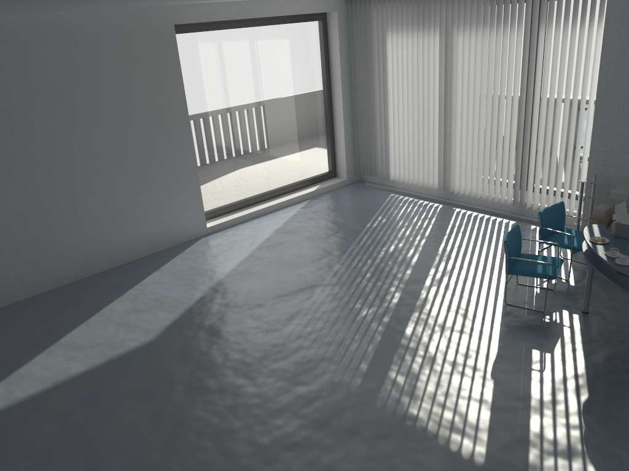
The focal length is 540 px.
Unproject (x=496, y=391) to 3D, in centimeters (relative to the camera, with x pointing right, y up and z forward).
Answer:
(147, -127, 442)

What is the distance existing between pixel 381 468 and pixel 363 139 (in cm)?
676

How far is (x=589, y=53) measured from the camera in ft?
21.6

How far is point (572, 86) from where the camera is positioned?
7.27m

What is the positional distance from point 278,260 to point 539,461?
13.6 feet

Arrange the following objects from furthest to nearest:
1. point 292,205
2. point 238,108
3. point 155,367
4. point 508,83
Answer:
point 292,205 > point 238,108 > point 508,83 > point 155,367

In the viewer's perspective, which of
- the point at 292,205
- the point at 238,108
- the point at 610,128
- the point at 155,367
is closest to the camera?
the point at 155,367

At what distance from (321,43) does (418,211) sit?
11.0 ft

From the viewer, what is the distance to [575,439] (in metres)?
3.88

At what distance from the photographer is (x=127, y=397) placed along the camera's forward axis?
4715mm

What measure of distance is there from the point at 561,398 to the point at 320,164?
6455mm

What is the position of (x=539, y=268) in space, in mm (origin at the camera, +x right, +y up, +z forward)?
(2264, -337, 5479)

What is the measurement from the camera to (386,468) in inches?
149

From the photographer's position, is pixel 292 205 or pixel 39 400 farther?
pixel 292 205

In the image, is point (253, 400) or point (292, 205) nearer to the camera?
point (253, 400)

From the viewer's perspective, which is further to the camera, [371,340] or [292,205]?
[292,205]

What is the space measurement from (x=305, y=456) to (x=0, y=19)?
5.45 m

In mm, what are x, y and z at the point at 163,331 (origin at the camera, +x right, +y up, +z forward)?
(-1583, -1005, 5695)

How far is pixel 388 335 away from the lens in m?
5.30

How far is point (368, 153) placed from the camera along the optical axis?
9.68 m

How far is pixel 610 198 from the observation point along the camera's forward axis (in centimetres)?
641

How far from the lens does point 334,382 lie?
15.4 ft

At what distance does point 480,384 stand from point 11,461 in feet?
12.2
